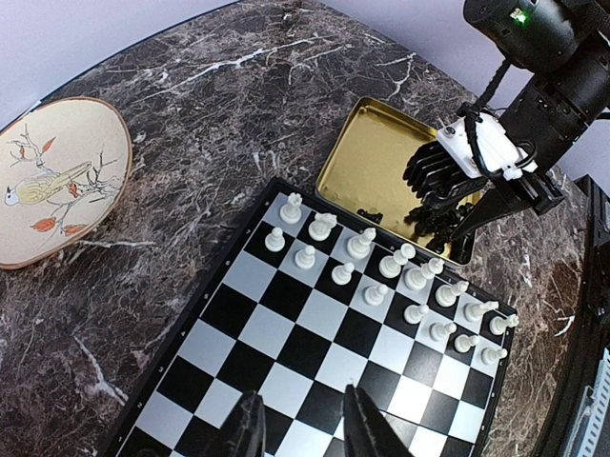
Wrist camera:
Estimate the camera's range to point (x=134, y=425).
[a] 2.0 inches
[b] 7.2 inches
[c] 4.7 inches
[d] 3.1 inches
b

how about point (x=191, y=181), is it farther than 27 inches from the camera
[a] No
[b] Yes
a

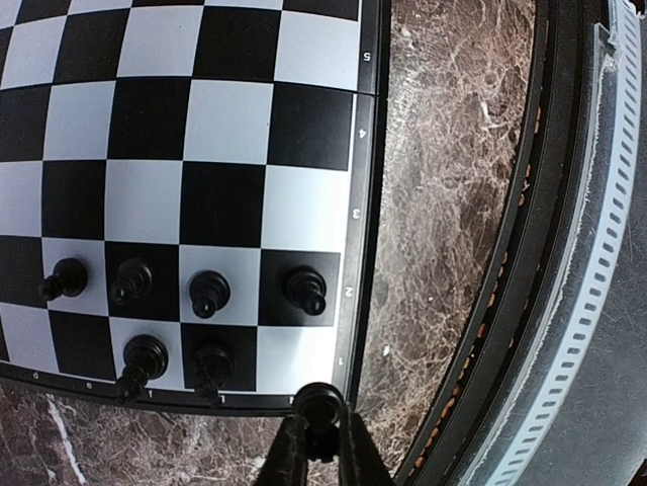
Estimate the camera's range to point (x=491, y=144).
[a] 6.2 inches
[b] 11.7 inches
a

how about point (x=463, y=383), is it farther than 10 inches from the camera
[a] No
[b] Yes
a

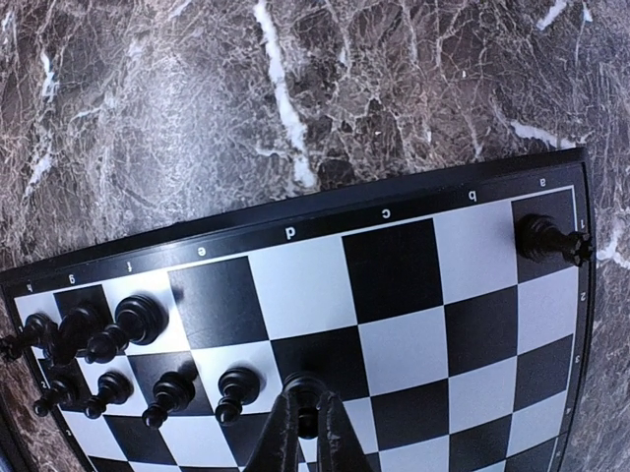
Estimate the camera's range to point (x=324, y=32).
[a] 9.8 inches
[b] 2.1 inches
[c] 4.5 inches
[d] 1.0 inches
c

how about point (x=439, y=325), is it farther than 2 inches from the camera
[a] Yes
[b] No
a

